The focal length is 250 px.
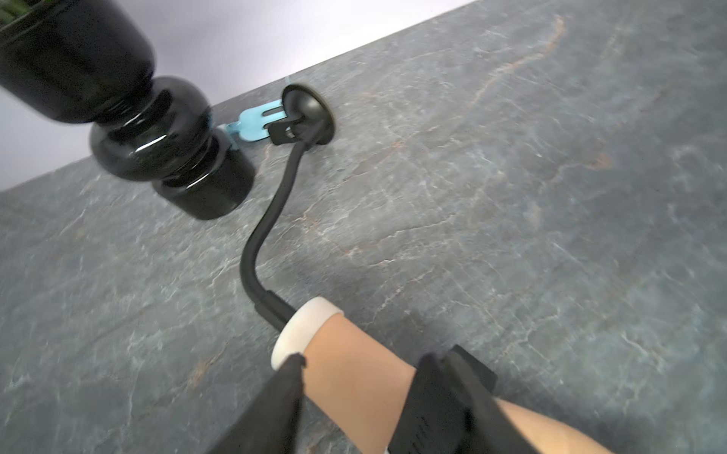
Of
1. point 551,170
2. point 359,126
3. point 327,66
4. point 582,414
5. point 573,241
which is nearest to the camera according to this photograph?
point 582,414

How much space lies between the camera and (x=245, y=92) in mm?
402

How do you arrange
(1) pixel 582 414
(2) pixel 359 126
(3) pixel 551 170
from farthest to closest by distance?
(2) pixel 359 126 → (3) pixel 551 170 → (1) pixel 582 414

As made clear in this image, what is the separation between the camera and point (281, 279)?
23.6 centimetres

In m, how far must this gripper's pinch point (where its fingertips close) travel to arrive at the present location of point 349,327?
0.056

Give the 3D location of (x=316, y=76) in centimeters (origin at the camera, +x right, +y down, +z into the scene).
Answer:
(-7.5, -20.4, 37.7)

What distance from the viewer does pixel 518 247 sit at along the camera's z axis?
0.665 feet

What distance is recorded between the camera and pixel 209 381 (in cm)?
20.8

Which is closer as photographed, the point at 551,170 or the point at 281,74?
the point at 551,170

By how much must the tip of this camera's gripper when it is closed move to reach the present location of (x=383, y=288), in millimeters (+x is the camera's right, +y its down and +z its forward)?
(14, 0, 116)

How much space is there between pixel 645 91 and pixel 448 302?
10.72 inches

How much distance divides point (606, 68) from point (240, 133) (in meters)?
0.431

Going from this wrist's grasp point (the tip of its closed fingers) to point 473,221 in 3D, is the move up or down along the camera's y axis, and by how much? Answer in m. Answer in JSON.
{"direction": "up", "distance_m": 0.052}

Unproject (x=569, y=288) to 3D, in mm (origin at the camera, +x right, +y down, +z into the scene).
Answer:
(145, 44, 182)

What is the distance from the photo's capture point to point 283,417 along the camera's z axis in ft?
0.195

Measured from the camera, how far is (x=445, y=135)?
27.1 centimetres

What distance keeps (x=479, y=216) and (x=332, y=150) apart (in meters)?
0.174

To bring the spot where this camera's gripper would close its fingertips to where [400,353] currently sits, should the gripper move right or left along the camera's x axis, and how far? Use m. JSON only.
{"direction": "right", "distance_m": 0.025}

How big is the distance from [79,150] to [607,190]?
0.700 m

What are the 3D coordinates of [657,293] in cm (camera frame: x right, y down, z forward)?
(19.4, 4.3, 16.9)

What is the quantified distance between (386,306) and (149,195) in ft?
1.133

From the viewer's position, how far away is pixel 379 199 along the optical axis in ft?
0.828

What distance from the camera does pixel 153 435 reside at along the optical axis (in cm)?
19.9

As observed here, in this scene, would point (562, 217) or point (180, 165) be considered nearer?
point (562, 217)

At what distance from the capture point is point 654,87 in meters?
0.243

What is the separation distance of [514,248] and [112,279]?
16.17 inches
